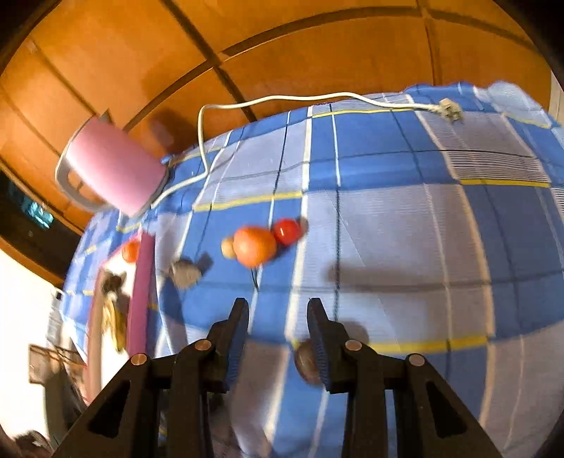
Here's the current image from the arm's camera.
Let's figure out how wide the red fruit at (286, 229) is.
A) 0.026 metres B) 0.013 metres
A

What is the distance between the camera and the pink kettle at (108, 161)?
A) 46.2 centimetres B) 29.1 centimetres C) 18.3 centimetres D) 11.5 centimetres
B

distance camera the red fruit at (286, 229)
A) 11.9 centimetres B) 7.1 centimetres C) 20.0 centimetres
C

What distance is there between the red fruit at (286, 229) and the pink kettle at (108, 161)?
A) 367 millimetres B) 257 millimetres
A

